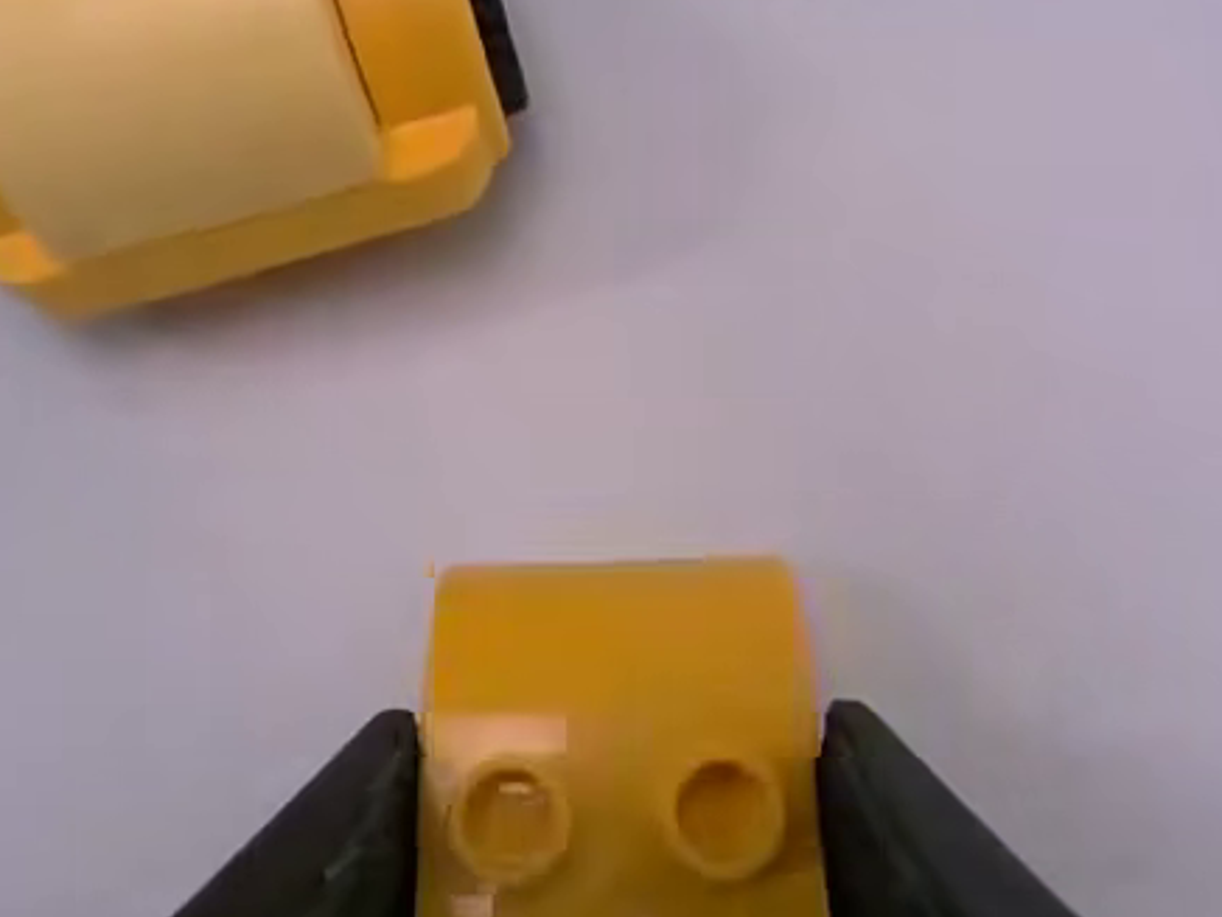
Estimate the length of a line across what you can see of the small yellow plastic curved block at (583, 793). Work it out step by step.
True span ~ 2.9 cm
Endpoints: (424, 793), (811, 793)
Span in the image = 811 - 424 = 387 px
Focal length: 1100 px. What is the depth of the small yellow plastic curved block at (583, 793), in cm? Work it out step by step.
Distance from the camera = focal length * true span / span in the image = 1100 * 2.9 / 387 = 8.2 cm
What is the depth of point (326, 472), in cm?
11.9
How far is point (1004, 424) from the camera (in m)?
0.12
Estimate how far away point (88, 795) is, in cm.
10.7
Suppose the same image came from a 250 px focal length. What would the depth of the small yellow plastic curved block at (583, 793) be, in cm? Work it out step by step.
Distance from the camera = focal length * true span / span in the image = 250 * 2.9 / 387 = 1.9 cm
